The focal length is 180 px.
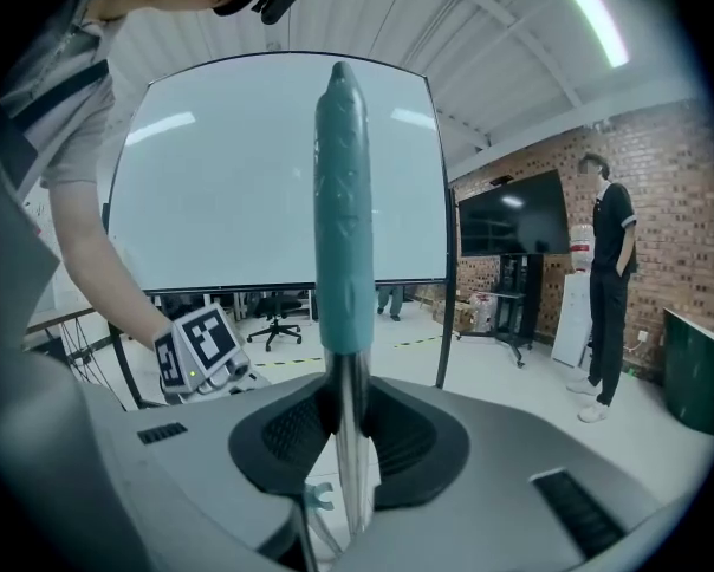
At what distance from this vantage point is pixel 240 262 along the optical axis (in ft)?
1.330

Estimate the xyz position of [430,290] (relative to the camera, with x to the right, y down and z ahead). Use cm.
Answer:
(137.5, 7.6, 319.2)

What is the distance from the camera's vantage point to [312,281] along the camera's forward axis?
0.457 m

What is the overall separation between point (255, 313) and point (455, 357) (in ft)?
6.498

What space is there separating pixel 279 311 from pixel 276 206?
145.4cm

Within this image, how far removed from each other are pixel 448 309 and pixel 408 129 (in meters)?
0.623

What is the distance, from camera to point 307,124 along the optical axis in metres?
0.394

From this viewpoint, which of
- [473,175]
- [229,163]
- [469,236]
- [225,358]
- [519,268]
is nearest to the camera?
[225,358]

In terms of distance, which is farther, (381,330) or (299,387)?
(381,330)

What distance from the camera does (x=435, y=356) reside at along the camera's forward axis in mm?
1543

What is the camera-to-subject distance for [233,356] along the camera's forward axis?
17.5 cm

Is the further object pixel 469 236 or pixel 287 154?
pixel 469 236

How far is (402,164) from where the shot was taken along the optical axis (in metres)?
0.476

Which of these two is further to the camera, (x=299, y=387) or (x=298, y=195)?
(x=298, y=195)

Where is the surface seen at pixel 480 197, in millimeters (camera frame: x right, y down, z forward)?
(1334, -951, 1600)

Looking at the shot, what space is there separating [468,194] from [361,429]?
10.907ft

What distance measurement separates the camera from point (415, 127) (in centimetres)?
47.0

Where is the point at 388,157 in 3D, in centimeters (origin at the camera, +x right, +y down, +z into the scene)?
(9.4, -38.2, 46.3)

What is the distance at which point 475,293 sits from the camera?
7.166 feet

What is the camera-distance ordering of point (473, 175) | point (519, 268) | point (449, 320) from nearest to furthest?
point (449, 320) < point (519, 268) < point (473, 175)

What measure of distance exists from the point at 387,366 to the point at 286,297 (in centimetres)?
119.7

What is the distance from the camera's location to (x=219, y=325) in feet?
0.573

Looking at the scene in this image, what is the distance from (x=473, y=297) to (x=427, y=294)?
1.115 m
